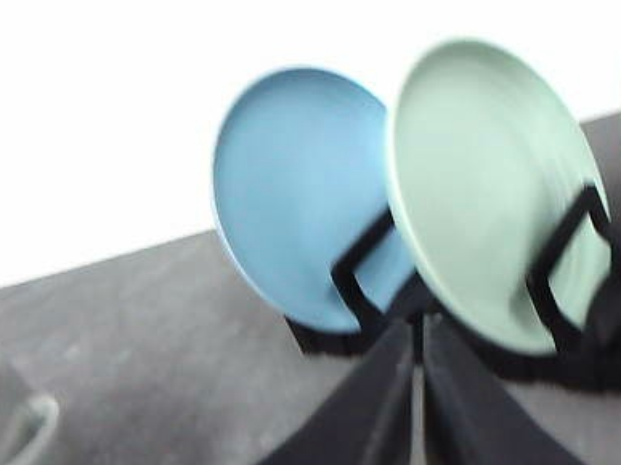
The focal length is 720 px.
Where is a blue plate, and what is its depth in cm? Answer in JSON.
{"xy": [299, 186], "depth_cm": 55.6}
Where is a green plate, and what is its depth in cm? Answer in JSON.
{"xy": [488, 154], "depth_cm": 48.5}
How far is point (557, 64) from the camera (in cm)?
74.8
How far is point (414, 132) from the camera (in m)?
0.427
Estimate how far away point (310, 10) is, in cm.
76.2
